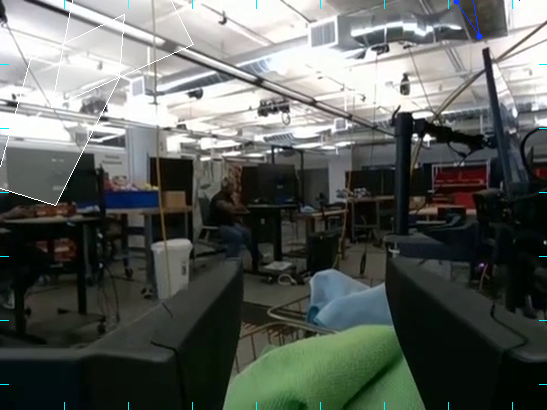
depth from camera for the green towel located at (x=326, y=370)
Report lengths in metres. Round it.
Roughly 0.2 metres from the viewpoint.

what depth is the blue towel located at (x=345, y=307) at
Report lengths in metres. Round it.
That's 0.5 metres.

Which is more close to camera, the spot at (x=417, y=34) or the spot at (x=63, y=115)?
Going with the spot at (x=417, y=34).

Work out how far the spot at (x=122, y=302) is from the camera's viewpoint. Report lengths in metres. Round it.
That's 3.9 metres.

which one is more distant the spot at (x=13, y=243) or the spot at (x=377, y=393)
That would be the spot at (x=13, y=243).

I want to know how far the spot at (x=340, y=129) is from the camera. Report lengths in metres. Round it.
Somewhere near 5.8 metres.

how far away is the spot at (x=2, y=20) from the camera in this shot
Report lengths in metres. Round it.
3.7 metres or so.

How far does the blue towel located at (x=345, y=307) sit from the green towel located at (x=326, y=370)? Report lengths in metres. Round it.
Straight line: 0.3 metres.

